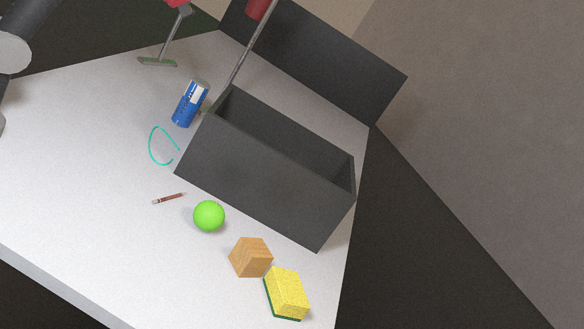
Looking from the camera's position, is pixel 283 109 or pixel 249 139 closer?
pixel 249 139

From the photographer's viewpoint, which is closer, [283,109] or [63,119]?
[63,119]

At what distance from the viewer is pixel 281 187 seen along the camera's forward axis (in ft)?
3.745

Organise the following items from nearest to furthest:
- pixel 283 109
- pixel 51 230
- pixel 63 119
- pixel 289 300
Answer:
pixel 51 230 → pixel 289 300 → pixel 63 119 → pixel 283 109

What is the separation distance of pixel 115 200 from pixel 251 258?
0.279 meters

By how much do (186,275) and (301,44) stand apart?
65.78 inches

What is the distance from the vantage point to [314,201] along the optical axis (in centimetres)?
114.8

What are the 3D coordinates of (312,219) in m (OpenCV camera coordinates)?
(0.047, 0.125, 1.166)

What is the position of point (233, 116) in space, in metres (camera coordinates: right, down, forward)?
(-0.153, -0.126, 1.347)

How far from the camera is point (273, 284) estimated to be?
3.166ft

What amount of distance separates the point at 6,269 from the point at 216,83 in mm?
882

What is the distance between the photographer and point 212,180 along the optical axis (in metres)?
1.149

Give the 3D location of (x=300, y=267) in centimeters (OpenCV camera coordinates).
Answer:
(1.8, 22.5, 111.4)

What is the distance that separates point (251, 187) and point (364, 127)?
4.365ft

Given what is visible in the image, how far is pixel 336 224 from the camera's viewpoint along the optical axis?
3.825ft

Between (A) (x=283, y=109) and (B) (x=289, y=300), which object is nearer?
(B) (x=289, y=300)

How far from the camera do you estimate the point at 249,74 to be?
2.102 metres

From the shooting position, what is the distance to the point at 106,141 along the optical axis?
111.1cm

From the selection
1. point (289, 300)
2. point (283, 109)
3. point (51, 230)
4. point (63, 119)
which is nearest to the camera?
point (51, 230)

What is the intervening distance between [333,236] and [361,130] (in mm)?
1071

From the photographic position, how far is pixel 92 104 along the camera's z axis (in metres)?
1.210

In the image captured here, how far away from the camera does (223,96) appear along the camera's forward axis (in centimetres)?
121.5

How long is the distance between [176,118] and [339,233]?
52.5 centimetres
